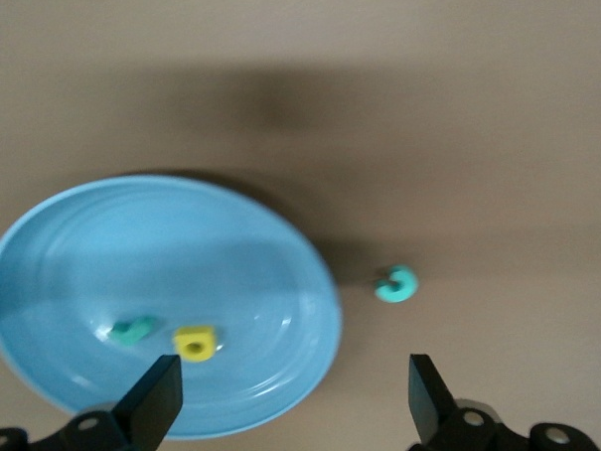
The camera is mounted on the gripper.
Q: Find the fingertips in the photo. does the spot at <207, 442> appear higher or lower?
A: lower
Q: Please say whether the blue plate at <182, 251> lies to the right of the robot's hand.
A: nope
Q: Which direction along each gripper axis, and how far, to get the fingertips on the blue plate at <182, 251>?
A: 7.2 centimeters to the left; 3.6 centimeters up; 6.6 centimeters forward
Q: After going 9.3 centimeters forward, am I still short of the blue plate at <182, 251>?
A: nope
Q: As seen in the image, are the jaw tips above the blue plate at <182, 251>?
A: nope
